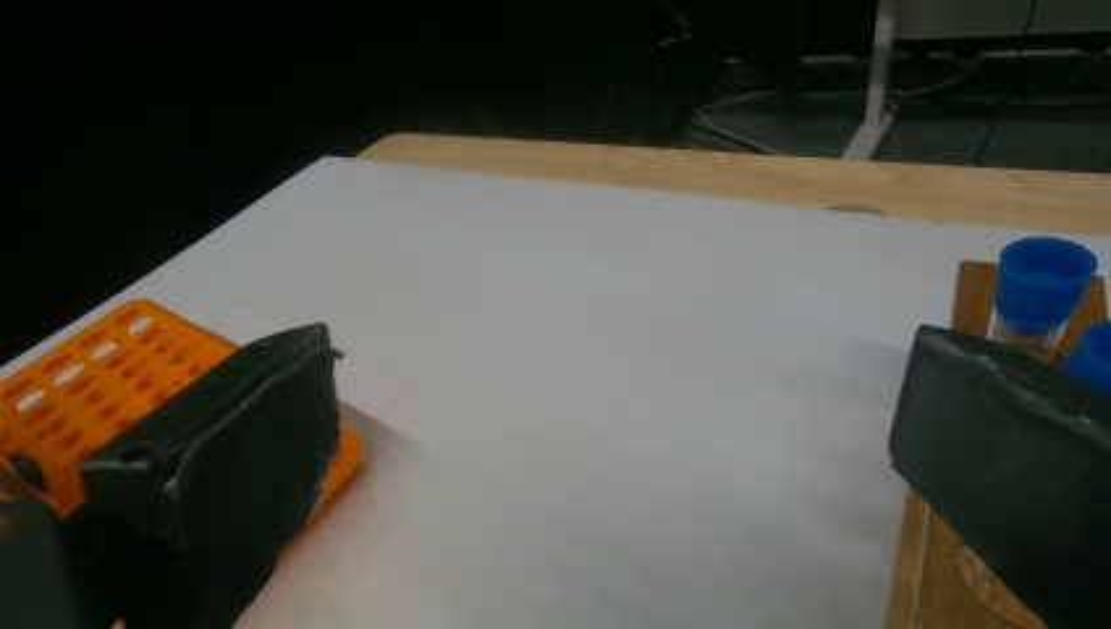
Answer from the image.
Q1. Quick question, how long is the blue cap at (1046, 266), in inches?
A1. 0.9

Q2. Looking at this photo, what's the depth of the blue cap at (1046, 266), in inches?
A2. 4.9

